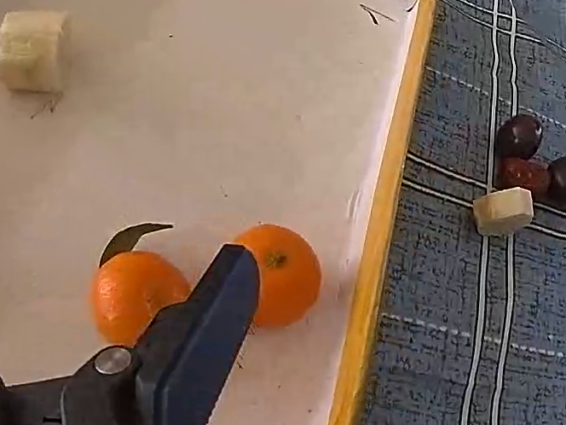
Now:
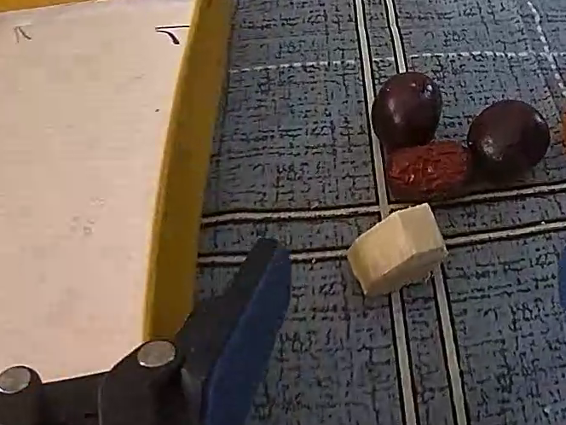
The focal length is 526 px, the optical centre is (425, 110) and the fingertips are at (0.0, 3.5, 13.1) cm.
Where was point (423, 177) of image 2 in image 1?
[524, 178]
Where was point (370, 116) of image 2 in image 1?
[493, 131]
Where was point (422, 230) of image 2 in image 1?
[527, 204]
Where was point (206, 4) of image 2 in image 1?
[422, 17]
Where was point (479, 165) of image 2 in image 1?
[551, 187]
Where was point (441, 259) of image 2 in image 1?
[518, 229]
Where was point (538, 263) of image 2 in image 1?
[563, 255]
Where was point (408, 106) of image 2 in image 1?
[523, 135]
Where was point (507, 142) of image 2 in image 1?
out of view
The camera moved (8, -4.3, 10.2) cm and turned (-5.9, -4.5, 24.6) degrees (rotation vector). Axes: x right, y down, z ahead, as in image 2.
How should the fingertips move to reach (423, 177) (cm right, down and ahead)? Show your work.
In image 1: (524, 178)
Lens distortion: small
Corrected for the turn = (524, 178) rotated by (5.9, 4.5, -24.6) degrees = (574, 69)
Shift in x = 574 - 423 = 151 px
Pixels from centre = 574 - 425 = 149 px
Depth = (focal length · move right - pixels from centre · move ahead) / shift = (526 · 8 - 149 · 10.2) / 151 = (4208 - 1519.8) / 151 = 2688.2 / 151 = 17.8 cm
Right of the camera = (x - centre x) · depth / focal length = (423 - 425) · 17.8 / 526 = -0.1 cm
Down from the camera = (y - centre y) · depth / focal length = (177 - 110) · 17.8 / 526 = 2.3 cm
From the fingertips = (right, down, depth) - fingertips = (-0.1, 2.3, 17.8) - (0.0, 3.5, 13.1) = (-0.1, -1.2, 4.7) cm
Between the fingers? no
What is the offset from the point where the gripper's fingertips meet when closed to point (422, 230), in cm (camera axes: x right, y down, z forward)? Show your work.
In image 1: (527, 204)
Lens distortion: small
Corrected for the turn = (527, 204) rotated by (5.9, 4.5, -24.6) degrees = (587, 92)
Shift in x = 587 - 422 = 165 px
Pixels from centre = 587 - 425 = 162 px
Depth = (focal length · move right - pixels from centre · move ahead) / shift = (526 · 8 - 162 · 10.2) / 165 = (4208 - 1652.4) / 165 = 2555.6 / 165 = 15.5 cm
Right of the camera = (x - centre x) · depth / focal length = (422 - 425) · 15.5 / 526 = -0.1 cm
Down from the camera = (y - centre y) · depth / focal length = (230 - 110) · 15.5 / 526 = 3.5 cm
From the fingertips = (right, down, depth) - fingertips = (-0.1, 3.5, 15.5) - (0.0, 3.5, 13.1) = (-0.1, 0.0, 2.4) cm
Between the fingers? no
